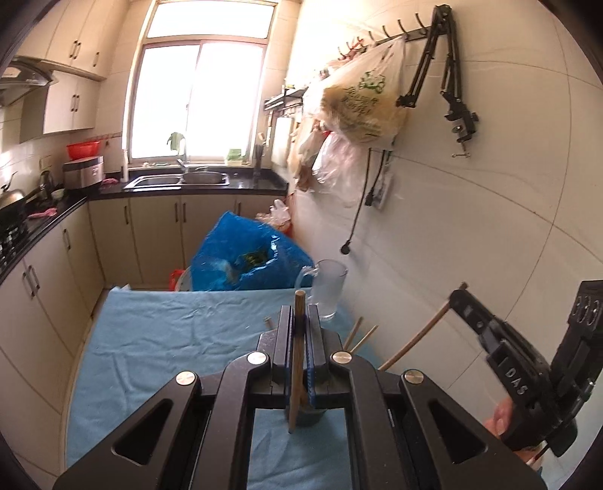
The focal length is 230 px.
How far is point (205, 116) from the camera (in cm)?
160.2
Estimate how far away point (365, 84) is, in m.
0.439
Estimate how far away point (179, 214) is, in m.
1.348
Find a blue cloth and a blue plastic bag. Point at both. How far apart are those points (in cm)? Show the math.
Blue cloth: at (147, 336), depth ≈ 43.5 cm
Blue plastic bag: at (244, 254), depth ≈ 92.1 cm
Offset in the image plane ≈ 23.3 cm
Depth offset = 92.1 − 43.5 = 48.6 cm
Total distance = √(offset in the image plane² + depth offset²) = √(23.3² + 48.6²) = 53.9 cm
